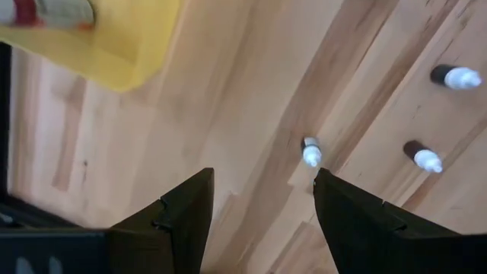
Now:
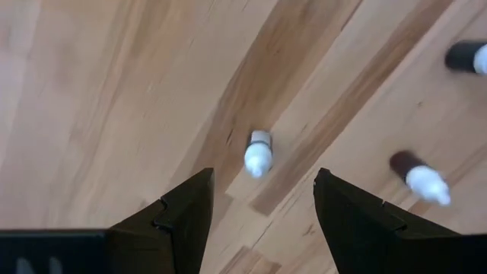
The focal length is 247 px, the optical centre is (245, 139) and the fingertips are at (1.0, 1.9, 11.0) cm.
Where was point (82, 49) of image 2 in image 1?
[191, 96]
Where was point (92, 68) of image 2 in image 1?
[197, 107]
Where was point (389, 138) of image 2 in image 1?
[400, 133]
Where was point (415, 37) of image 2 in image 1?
[409, 64]
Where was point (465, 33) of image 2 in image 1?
[440, 59]
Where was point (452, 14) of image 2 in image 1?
[429, 49]
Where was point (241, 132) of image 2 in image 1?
[297, 139]
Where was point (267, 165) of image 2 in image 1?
[319, 159]
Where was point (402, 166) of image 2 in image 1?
[411, 151]
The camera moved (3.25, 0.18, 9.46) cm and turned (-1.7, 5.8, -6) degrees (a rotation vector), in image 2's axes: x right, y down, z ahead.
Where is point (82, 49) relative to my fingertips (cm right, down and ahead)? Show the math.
Same point in image 1: (191, 96)
Lens distortion: small
Without the rotation = (191, 96) rotated by (1.7, -5.8, 6) degrees = (169, 80)
Disparity in x = 169 - 82 = 87 px
Pixels from centre = 169 - 245 = -76 px
Depth = (focal length · move right - pixels from centre · move ahead) / disparity = (247 · 3.25 - (-76) · 9.46) / 87 = (802.75 - (-718.96)) / 87 = 1521.71 / 87 = 17.5 cm
Right of the camera ≈ -11.7 cm
Down from the camera ≈ -6.4 cm
From the fingertips = (right, down, depth) - fingertips = (-11.7, -6.4, 17.5) - (1.0, 1.9, 11.0) = (-12.7, -8.3, 6.5) cm
If I closed now, would that point be between the fingertips? no
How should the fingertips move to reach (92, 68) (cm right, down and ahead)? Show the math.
Same point in image 1: (197, 107)
Lens distortion: small
Without the rotation = (197, 107) rotated by (1.7, -5.8, 6) degrees = (174, 92)
Disparity in x = 174 - 92 = 82 px
Pixels from centre = 174 - 245 = -71 px
Depth = (focal length · move right - pixels from centre · move ahead) / disparity = (247 · 3.25 - (-71) · 9.46) / 82 = (802.75 - (-671.66)) / 82 = 1474.41 / 82 = 18.0 cm
Right of the camera ≈ -11.3 cm
Down from the camera ≈ -5.2 cm
From the fingertips = (right, down, depth) - fingertips = (-11.3, -5.2, 18.0) - (1.0, 1.9, 11.0) = (-12.3, -7.1, 7.0) cm
If I closed now, would that point be between the fingertips? no
